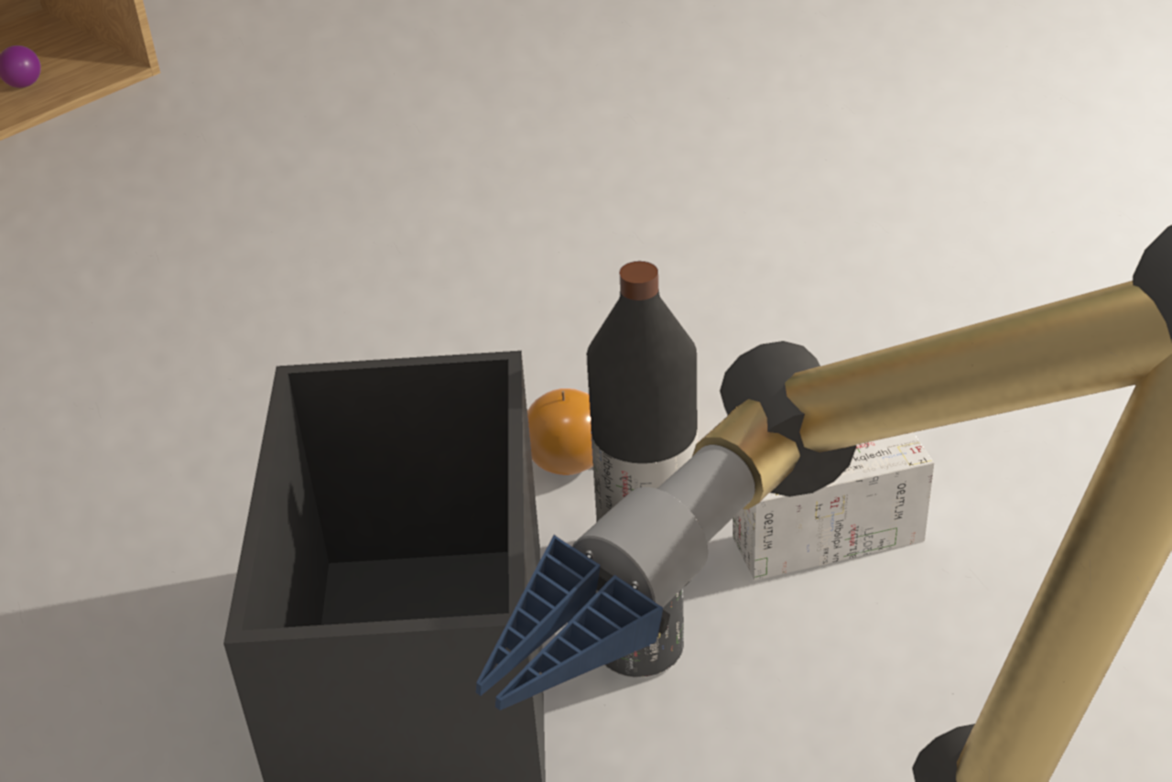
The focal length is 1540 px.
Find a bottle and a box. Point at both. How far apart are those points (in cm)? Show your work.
Bottle: at (640, 391), depth ≈ 118.9 cm
Box: at (842, 512), depth ≈ 131.9 cm
Gap in the image plane ≈ 20.5 cm
Depth gap = 131.9 - 118.9 = 13.0 cm
Straight-line distance = sqrt(gap in the image plane^2 + depth gap^2) = sqrt(20.5^2 + 13.0^2) = 24.3 cm
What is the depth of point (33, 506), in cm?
146.4
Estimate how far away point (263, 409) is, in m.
1.562
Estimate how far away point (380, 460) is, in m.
1.307
